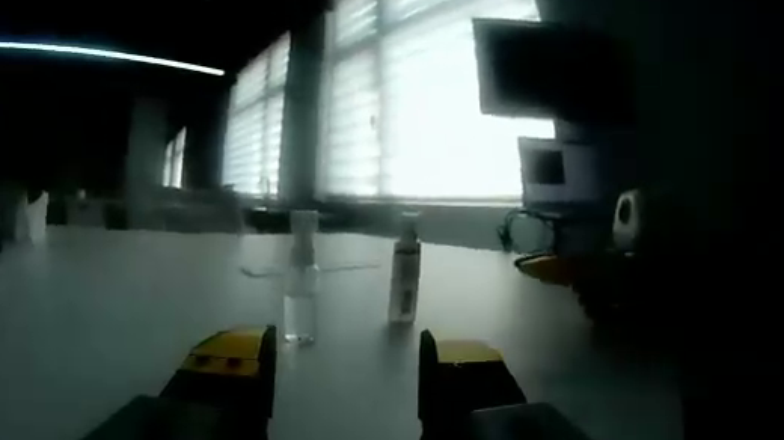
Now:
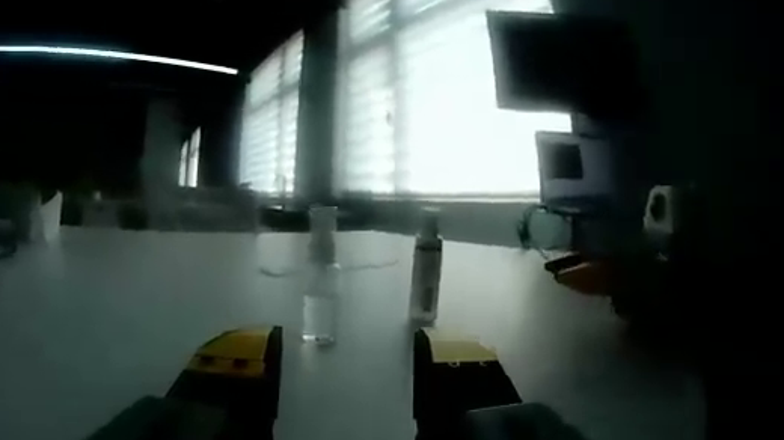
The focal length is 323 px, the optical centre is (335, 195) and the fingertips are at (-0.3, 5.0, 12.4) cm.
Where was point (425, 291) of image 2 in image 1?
[404, 293]
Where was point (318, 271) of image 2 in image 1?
[299, 273]
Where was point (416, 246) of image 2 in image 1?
[396, 249]
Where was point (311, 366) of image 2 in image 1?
[293, 365]
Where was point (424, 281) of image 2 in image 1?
[403, 283]
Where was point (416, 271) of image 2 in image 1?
[396, 274]
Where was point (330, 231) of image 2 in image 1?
[311, 233]
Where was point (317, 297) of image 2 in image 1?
[298, 298]
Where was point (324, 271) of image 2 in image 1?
[303, 272]
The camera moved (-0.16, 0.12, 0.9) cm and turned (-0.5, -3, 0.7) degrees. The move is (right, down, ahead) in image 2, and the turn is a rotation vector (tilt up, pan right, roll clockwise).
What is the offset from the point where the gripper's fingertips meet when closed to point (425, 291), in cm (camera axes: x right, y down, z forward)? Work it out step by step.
Match in image 1: (404, 293)
Lens distortion: small
With the camera's turn undone = (404, 293) rotated by (0.5, 3, -0.7) degrees = (423, 290)
Disparity in x = 423 - 425 = -2 px, too small to triangulate
Estimated depth: about 31.6 cm
Right of the camera: about 9.4 cm
Down from the camera: about 10.0 cm
From the fingertips = (right, down, depth) - fingertips = (9.4, 10.0, 31.6) - (-0.3, 5.0, 12.4) = (9.7, 5.0, 19.2) cm
Would the fingertips close on that exact spot? no
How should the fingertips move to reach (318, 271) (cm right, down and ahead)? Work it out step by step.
Match in image 1: (299, 273)
Lens distortion: small
With the camera's turn undone = (299, 273) rotated by (0.5, 3, -0.7) degrees = (317, 270)
Disparity in x = 317 - 318 = -1 px, too small to triangulate
Estimated depth: about 27.2 cm
Right of the camera: about -1.4 cm
Down from the camera: about 6.6 cm
From the fingertips = (right, down, depth) - fingertips = (-1.4, 6.6, 27.2) - (-0.3, 5.0, 12.4) = (-1.1, 1.6, 14.8) cm
Would the fingertips close on that exact spot? no
